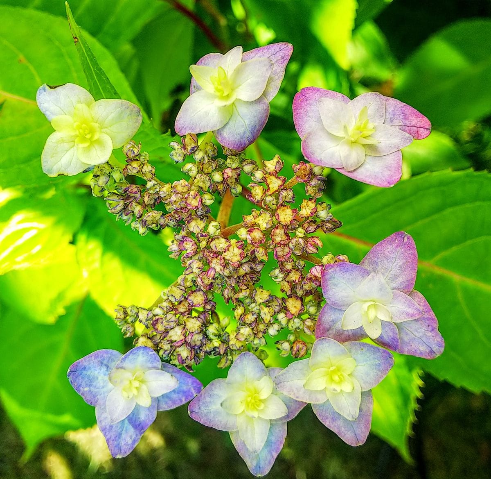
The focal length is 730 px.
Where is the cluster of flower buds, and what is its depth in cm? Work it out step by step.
Pixel: (233, 258)
Edges: (220, 365), (249, 160)
Apparent size = √((249 - 220)² + (365 - 160)²) = 207 px
True size ≈ 5.1 cm
Depth = focal length × true size / apparent size = 730 × 5.1 / 207 = 18.0 cm
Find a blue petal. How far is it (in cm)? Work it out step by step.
Pixel: (125, 428)
Edges: (105, 439), (156, 410)
Apparent size = √((156 - 105)² + (439 - 410)²) = 59 px
True size ≈ 1.4 cm
Depth = focal length × true size / apparent size = 730 × 1.4 / 59 = 17.3 cm
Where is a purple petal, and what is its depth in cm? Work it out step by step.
Pixel: (420, 333)
Edges: (417, 291), (422, 357)
Apparent size = √((422 - 417)² + (357 - 291)²) = 66 px
True size ≈ 1.6 cm
Depth = focal length × true size / apparent size = 730 × 1.6 / 66 = 17.7 cm
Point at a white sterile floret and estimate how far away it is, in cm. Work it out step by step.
Pixel: (83, 128)
Edges: (47, 138), (140, 113)
Apparent size = √((140 - 47)² + (138 - 113)²) = 96 px
True size ≈ 2.3 cm
Depth = focal length × true size / apparent size = 730 × 2.3 / 96 = 17.5 cm
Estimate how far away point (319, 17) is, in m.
0.23
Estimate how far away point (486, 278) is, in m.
0.21
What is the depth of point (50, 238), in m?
0.23
